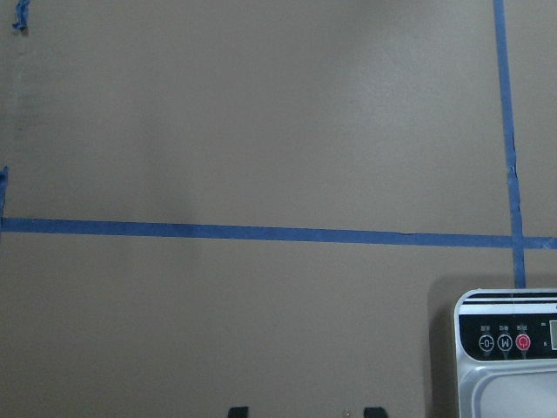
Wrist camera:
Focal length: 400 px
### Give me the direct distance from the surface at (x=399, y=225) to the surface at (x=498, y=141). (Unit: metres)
approximately 0.116 m

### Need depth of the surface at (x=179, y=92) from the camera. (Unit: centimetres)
approximately 31.8 cm

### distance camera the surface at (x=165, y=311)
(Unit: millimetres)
approximately 294 mm

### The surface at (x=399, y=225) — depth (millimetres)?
approximately 323 mm

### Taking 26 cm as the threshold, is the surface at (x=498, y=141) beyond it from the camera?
yep

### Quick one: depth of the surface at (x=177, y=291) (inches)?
approximately 11.7 in

